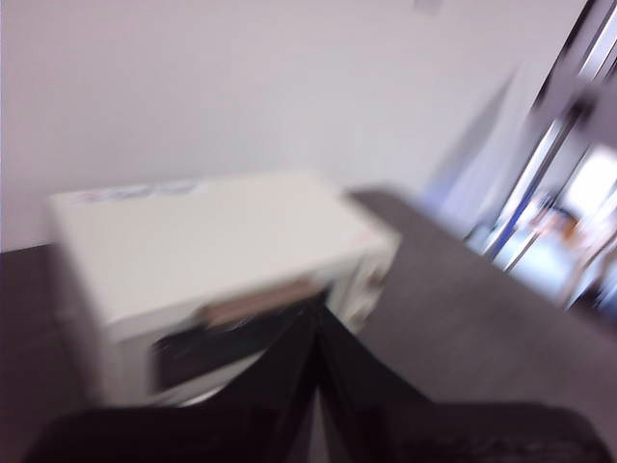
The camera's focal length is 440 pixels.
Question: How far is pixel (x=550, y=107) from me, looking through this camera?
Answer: 130.0 cm

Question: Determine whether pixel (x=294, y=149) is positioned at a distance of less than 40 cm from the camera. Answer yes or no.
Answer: no

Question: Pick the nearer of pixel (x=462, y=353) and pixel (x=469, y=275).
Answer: pixel (x=462, y=353)

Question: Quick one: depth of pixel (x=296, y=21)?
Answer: 74.1 cm

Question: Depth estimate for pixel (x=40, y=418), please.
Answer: 48.5 cm

